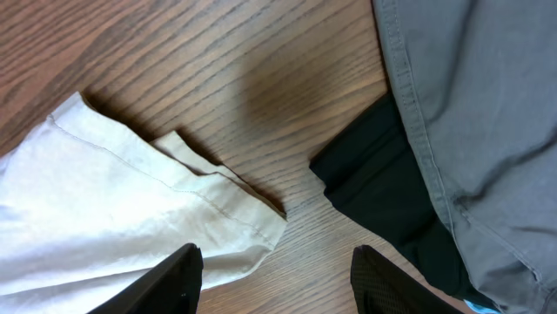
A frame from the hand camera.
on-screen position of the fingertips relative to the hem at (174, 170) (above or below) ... below
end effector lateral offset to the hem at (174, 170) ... 8.7 centimeters left
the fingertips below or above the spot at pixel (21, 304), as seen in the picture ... above
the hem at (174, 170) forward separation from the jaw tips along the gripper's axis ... 14.0 centimeters
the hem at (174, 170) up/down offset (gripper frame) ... 3.9 centimeters down
